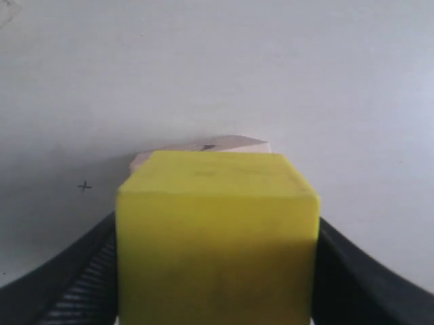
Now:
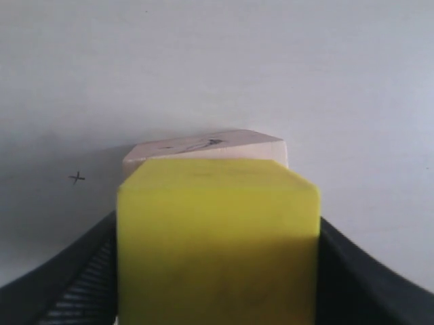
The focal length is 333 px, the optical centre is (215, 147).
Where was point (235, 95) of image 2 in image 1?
[225, 104]
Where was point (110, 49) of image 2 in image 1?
[111, 68]
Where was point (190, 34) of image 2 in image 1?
[182, 51]
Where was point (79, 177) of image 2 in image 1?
[86, 186]
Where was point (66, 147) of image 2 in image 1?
[73, 159]
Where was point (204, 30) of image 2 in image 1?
[194, 47]
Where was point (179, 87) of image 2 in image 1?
[174, 100]
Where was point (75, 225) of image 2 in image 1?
[84, 231]
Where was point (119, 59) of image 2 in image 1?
[119, 77]
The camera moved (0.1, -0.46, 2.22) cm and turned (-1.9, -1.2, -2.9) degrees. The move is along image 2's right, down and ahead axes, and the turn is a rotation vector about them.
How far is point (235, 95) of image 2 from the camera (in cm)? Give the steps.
In image 1: (225, 104)
Lens distortion: small
With the camera's turn undone = (225, 104) rotated by (1.9, 1.2, 2.9) degrees = (235, 93)
Parallax in y = 93 − 95 = -2 px, too small to triangulate
Depth ≈ 22.9 cm
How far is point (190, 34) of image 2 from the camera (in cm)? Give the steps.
In image 1: (182, 51)
Lens distortion: small
With the camera's turn undone = (182, 51) rotated by (1.9, 1.2, 2.9) degrees = (194, 38)
Parallax in x = 194 − 190 = 4 px, too small to triangulate
Depth ≈ 22.0 cm
